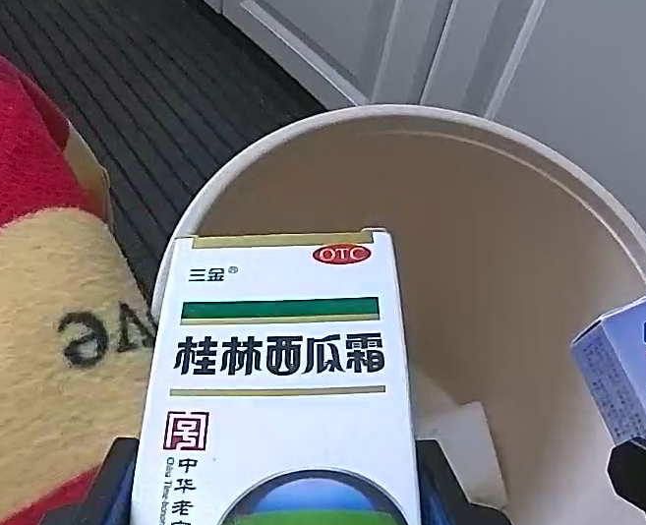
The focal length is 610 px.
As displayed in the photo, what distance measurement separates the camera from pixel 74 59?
0.982 metres

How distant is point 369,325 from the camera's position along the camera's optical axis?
0.389 ft

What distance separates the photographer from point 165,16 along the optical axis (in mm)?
1068

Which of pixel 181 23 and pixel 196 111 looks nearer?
pixel 196 111

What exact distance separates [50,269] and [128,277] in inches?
1.00

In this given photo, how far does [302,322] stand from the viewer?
119 mm

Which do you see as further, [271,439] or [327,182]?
[327,182]

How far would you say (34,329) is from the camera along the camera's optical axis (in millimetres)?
157

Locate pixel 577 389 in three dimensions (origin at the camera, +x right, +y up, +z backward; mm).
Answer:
(165, -79, -359)

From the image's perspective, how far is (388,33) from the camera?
70.6 centimetres

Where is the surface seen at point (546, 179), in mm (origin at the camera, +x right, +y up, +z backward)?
(127, 48, -326)

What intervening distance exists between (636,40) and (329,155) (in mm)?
323

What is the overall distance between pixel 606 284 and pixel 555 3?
30.9 cm

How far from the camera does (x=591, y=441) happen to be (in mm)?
329

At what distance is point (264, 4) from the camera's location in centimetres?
90.1

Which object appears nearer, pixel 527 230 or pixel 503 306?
pixel 527 230

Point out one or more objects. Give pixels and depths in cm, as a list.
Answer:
- cream trash bin [491, 142]: 32.8 cm
- rainbow sphere [287, 486]: 9.7 cm

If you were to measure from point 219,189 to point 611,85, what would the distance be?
1.306 feet
